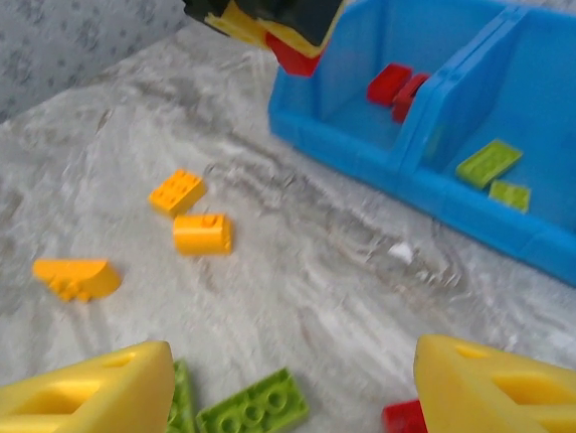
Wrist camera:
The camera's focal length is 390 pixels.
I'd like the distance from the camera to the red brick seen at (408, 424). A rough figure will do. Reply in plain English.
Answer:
About 236 mm from the camera.
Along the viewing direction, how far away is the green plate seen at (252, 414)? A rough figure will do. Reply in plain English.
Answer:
The depth is 250 mm.
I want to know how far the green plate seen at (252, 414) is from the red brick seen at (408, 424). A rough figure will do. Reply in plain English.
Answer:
Close to 96 mm.
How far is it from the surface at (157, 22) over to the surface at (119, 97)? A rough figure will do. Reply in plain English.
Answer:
Straight line: 238 mm.
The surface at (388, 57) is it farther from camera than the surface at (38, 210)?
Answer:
Yes
